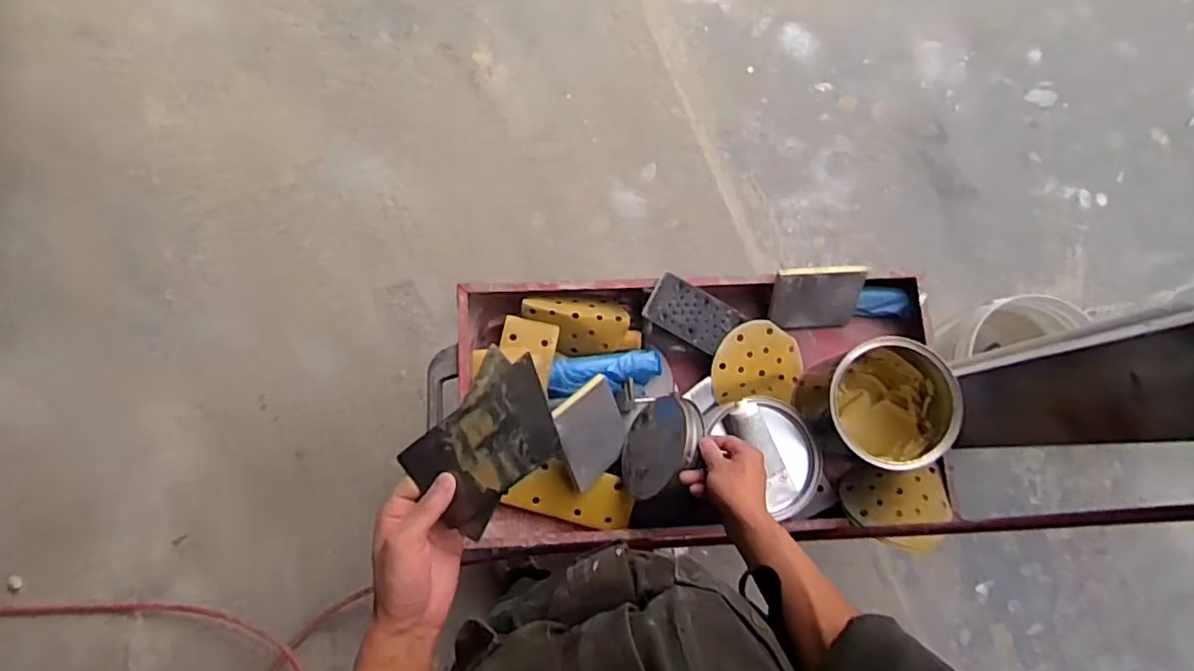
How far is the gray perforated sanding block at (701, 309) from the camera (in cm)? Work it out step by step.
Edge pixels: (658, 279), (742, 324)
True size: about 12.7 cm
Size in the image = sqrt((742 - 658)^2 + (324 - 279)^2) = 95 px
Focal length: about 620 px
Distance from the camera = focal length * true size / size in the image = 620 * 12.7 / 95 = 82.9 cm
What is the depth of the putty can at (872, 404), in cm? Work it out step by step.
Edge pixels: (793, 403), (964, 403)
True size: about 22.2 cm
Size in the image = 964 - 793 = 171 px
Distance from the camera = focal length * true size / size in the image = 620 * 22.2 / 171 = 80.5 cm
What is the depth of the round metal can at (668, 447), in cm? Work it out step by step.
Edge pixels: (674, 394), (644, 501)
True size: about 13.9 cm
Size in the image = sqrt((674 - 644)^2 + (501 - 394)^2) = 111 px
Distance from the camera = focal length * true size / size in the image = 620 * 13.9 / 111 = 77.6 cm
